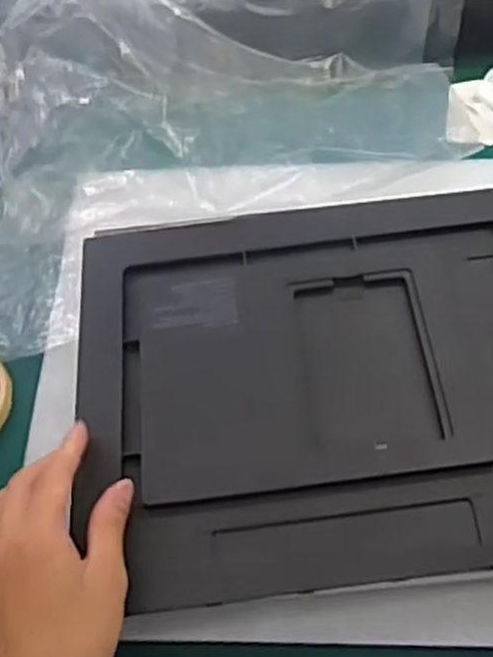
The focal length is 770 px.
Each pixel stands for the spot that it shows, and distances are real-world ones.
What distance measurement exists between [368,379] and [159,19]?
33.2 cm

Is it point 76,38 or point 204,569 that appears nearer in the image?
point 204,569

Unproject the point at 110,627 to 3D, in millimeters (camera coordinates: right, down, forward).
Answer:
(-66, 144, 394)

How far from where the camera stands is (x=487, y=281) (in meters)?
0.50

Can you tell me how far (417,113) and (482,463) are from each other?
25.8 centimetres

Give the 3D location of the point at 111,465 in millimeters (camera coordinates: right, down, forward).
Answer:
(-77, 78, 456)

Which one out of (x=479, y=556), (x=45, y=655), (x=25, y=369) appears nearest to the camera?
(x=45, y=655)

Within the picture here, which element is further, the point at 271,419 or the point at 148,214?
the point at 148,214

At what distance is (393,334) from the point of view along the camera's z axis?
0.49m

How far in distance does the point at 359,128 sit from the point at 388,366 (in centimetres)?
19.8

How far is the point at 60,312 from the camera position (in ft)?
1.79

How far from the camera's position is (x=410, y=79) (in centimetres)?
58.3

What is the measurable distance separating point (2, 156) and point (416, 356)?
331 mm

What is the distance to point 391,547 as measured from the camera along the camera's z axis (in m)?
0.43

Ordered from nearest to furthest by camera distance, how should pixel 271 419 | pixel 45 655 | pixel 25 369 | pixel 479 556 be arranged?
pixel 45 655 < pixel 479 556 < pixel 271 419 < pixel 25 369

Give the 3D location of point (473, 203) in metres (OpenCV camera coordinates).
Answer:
(0.156, -0.086, 0.517)

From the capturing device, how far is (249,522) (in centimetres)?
44.7

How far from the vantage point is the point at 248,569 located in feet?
1.41

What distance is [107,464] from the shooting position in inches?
17.98

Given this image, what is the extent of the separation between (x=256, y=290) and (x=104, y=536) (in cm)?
17.8

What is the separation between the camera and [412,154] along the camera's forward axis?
52.4 centimetres

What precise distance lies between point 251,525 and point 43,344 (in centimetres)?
19.5

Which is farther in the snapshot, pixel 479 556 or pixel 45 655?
pixel 479 556
